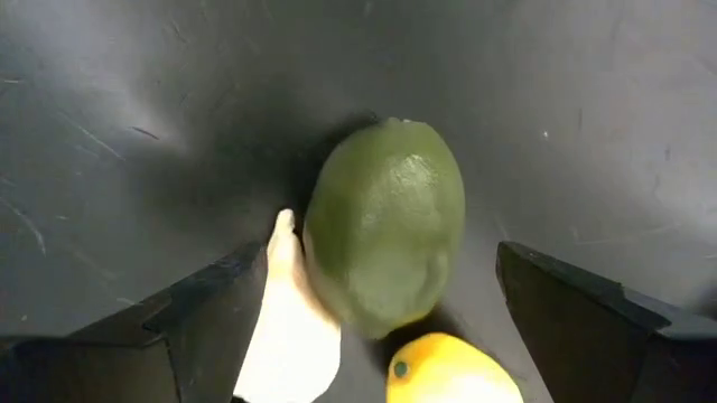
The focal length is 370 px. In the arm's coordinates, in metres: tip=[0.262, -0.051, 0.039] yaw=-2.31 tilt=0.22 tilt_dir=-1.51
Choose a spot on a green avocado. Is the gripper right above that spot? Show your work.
Green avocado: at (385, 242)
Going straight down, the gripper lands at: (382, 249)
Gap right in the picture ~ 0.001 m
Gap up in the picture ~ 0.002 m
Picture right, in the arm's axes = (cos(yaw), sin(yaw)) = (cos(-2.31), sin(-2.31)) = (-0.674, -0.739)
Picture up, in the arm's axes = (-sin(yaw), cos(yaw)) = (0.739, -0.674)
Move = gap right * picture right + gap up * picture up = 0.001 * (-0.674, -0.739) + 0.002 * (0.739, -0.674) = (0.001, -0.002) m
New position = tip + move = (0.262, -0.051) + (0.001, -0.002) = (0.263, -0.053) m
Length of the move = sqrt(0.001**2 + (-0.002)**2) = 0.002 m
Lined up (within 0.02 m)? 0.002 < 0.02, so yes
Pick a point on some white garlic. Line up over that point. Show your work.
White garlic: at (294, 335)
Going straight down, the gripper lands at: (382, 249)
Gap right in the picture ~ -0.031 m
Gap up in the picture ~ -0.040 m
Picture right, in the arm's axes = (cos(yaw), sin(yaw)) = (cos(-2.31), sin(-2.31)) = (-0.674, -0.739)
Picture up, in the arm's axes = (-sin(yaw), cos(yaw)) = (0.739, -0.674)
Move = gap right * picture right + gap up * picture up = -0.031 * (-0.674, -0.739) + (-0.040) * (0.739, -0.674) = (-0.009, 0.050) m
New position = tip + move = (0.262, -0.051) + (-0.009, 0.050) = (0.253, -0.001) m
Length of the move = sqrt((-0.009)**2 + 0.050**2) = 0.051 m
Lined up to begin with (within 0.02 m)? 0.051 >= 0.02, so no
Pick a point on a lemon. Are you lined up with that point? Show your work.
Lemon: at (449, 375)
Going straight down, the gripper lands at: (382, 249)
Gap right in the picture ~ 0.033 m
Gap up in the picture ~ -0.062 m
Picture right, in the arm's axes = (cos(yaw), sin(yaw)) = (cos(-2.31), sin(-2.31)) = (-0.674, -0.739)
Picture up, in the arm's axes = (-sin(yaw), cos(yaw)) = (0.739, -0.674)
Move = gap right * picture right + gap up * picture up = 0.033 * (-0.674, -0.739) + (-0.062) * (0.739, -0.674) = (-0.068, 0.017) m
New position = tip + move = (0.262, -0.051) + (-0.068, 0.017) = (0.194, -0.034) m
Length of the move = sqrt((-0.068)**2 + 0.017**2) = 0.070 m
Lined up (within 0.02 m)? 0.070 >= 0.02, so no
